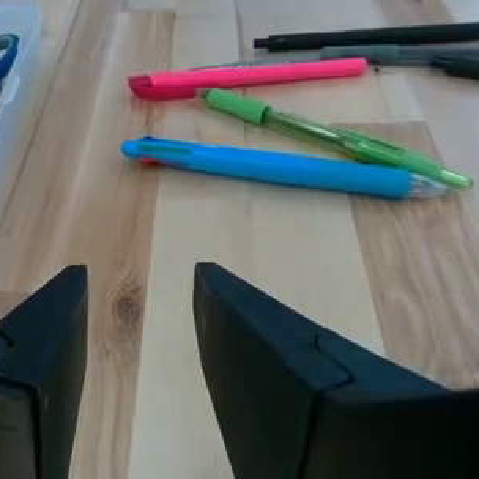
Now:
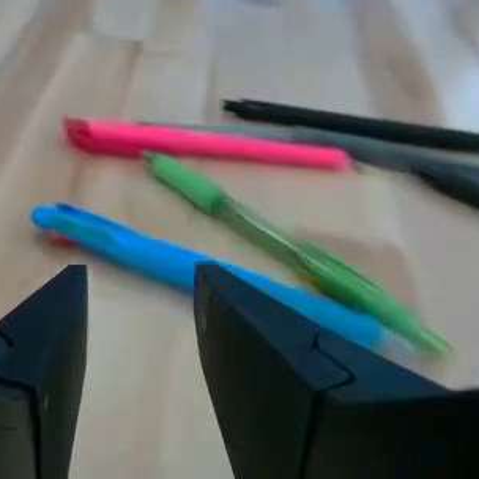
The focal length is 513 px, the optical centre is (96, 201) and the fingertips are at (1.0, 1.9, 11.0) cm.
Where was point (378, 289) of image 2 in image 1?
[407, 151]
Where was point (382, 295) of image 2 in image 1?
[410, 155]
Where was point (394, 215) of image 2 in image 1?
[414, 99]
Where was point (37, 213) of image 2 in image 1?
[125, 146]
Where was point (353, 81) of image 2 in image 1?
[364, 2]
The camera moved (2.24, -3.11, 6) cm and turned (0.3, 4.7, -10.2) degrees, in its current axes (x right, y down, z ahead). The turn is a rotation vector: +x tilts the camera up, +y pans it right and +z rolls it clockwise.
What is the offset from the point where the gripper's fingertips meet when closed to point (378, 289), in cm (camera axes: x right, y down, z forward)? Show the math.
In image 1: (407, 151)
Lens distortion: small
Without the rotation = (407, 151) rotated by (-0.3, -4.7, 10.2) degrees = (356, 206)
Disparity in y = 206 − 289 = -83 px
Pixels from centre = 206 − 201 = 5 px
Depth = (focal length × move down − pixels from centre × move ahead) / disparity = (513 × (-3.11) − 5 × 6) / (-83) = (-1595.43 − 30) / (-83) = -1625.43 / (-83) = 19.6 cm
Right of the camera = (x − centre x) × depth / focal length = (378 − 96) × 19.6 / 513 = 10.8 cm
Down from the camera = (y − centre y) × depth / focal length = (289 − 201) × 19.6 / 513 = 3.4 cm
Offset = (right, down, depth) − fingertips = (10.8, 3.4, 19.6) − (1.0, 1.9, 11.0) = (9.8, 1.5, 8.6) cm
Is that point where the fingertips would close? no
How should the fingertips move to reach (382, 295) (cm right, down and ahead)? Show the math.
In image 1: (410, 155)
Lens distortion: small
Without the rotation = (410, 155) rotated by (-0.3, -4.7, 10.2) degrees = (358, 210)
Disparity in y = 210 − 295 = -85 px
Pixels from centre = 210 − 201 = 9 px
Depth = (focal length × move down − pixels from centre × move ahead) / disparity = (513 × (-3.11) − 9 × 6) / (-85) = (-1595.43 − 54) / (-85) = -1649.43 / (-85) = 19.4 cm
Right of the camera = (x − centre x) × depth / focal length = (382 − 96) × 19.4 / 513 = 10.8 cm
Down from the camera = (y − centre y) × depth / focal length = (295 − 201) × 19.4 / 513 = 3.6 cm
Offset = (right, down, depth) − fingertips = (10.8, 3.6, 19.4) − (1.0, 1.9, 11.0) = (9.8, 1.7, 8.4) cm
Is that point where the fingertips would close? no
